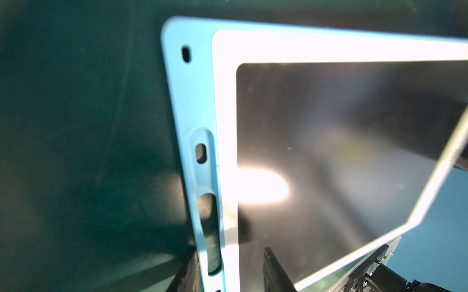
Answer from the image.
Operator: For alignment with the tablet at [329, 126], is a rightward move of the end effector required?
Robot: yep
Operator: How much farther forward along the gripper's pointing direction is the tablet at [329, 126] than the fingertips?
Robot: 3.3 centimetres
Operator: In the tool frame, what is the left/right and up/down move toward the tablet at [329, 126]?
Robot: right 5.9 centimetres; up 5.8 centimetres
